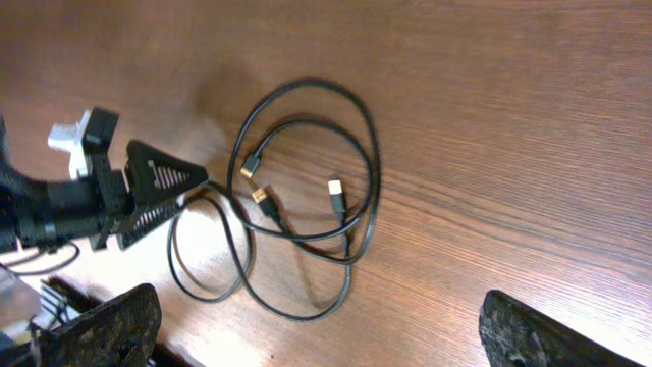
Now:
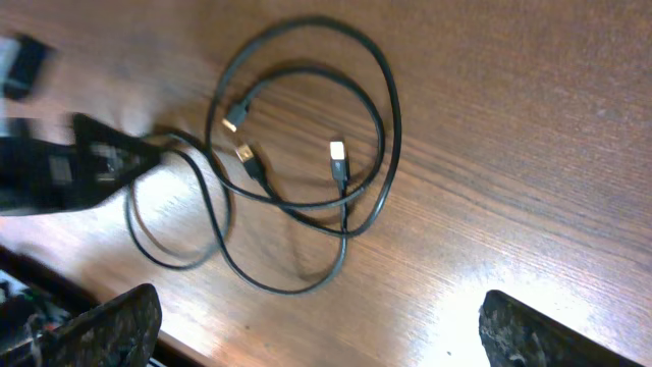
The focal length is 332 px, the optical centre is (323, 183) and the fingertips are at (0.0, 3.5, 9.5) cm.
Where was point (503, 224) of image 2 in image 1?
[489, 243]
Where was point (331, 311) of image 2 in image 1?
[344, 336]
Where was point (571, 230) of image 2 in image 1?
[553, 245]
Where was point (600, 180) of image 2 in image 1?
[571, 195]
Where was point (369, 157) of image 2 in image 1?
[361, 190]
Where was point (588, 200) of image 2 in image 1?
[563, 214]
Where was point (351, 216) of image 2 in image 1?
[352, 244]
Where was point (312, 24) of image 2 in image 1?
[305, 85]
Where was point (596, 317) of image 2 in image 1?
[595, 332]
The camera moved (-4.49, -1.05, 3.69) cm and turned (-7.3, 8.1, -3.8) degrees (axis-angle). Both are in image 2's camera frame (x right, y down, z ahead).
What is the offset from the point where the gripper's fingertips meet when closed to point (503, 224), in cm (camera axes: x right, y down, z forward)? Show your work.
In image 1: (489, 243)
Lens distortion: small
With the camera's turn undone = (489, 243) rotated by (7.3, -8.1, 3.8) degrees = (429, 206)
Parallax in x = 429 − 503 = -74 px
Pixels from centre = 429 − 323 = 106 px
Depth = (focal length × move right − pixels from centre × move ahead) / parallax = (332 × (-4.49) − 106 × 3.69) / (-74) = (-1490.68 − 391.14) / (-74) = -1881.82 / (-74) = 25.4 cm
Right of the camera = (x − centre x) × depth / focal length = (503 − 323) × 25.4 / 332 = 13.8 cm
Down from the camera = (y − centre y) × depth / focal length = (224 − 183) × 25.4 / 332 = 3.1 cm
Offset = (right, down, depth) − fingertips = (13.8, 3.1, 25.4) − (0.0, 3.5, 9.5) = (13.8, -0.4, 15.9) cm
Would closing now pinch that exact spot? no
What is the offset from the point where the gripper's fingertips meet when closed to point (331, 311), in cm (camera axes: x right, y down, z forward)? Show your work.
In image 1: (344, 336)
Lens distortion: small
With the camera's turn undone = (344, 336) rotated by (7.3, -8.1, 3.8) degrees = (289, 287)
Parallax in x = 289 − 331 = -42 px
Pixels from centre = 289 − 323 = -34 px
Depth = (focal length × move right − pixels from centre × move ahead) / parallax = (332 × (-4.49) − (-34) × 3.69) / (-42) = (-1490.68 − (-125.46)) / (-42) = -1365.22 / (-42) = 32.5 cm
Right of the camera = (x − centre x) × depth / focal length = (331 − 323) × 32.5 / 332 = 0.8 cm
Down from the camera = (y − centre y) × depth / focal length = (311 − 183) × 32.5 / 332 = 12.5 cm
Offset = (right, down, depth) − fingertips = (0.8, 12.5, 32.5) − (0.0, 3.5, 9.5) = (0.8, 9.0, 23.0) cm
Would closing now pinch that exact spot? no
